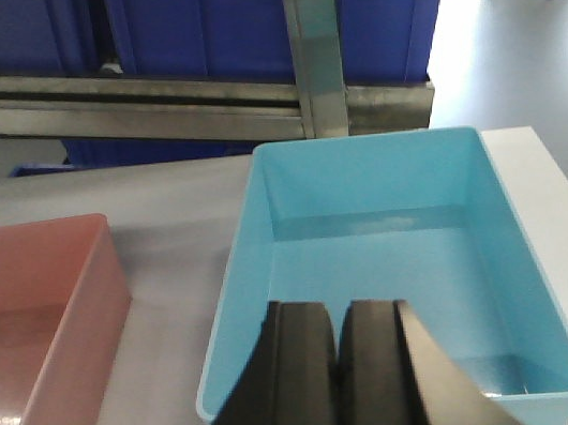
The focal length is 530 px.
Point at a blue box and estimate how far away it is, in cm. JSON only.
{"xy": [400, 215], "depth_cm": 61.2}
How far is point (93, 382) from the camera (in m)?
0.443
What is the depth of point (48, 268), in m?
0.518
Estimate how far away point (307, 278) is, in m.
0.550
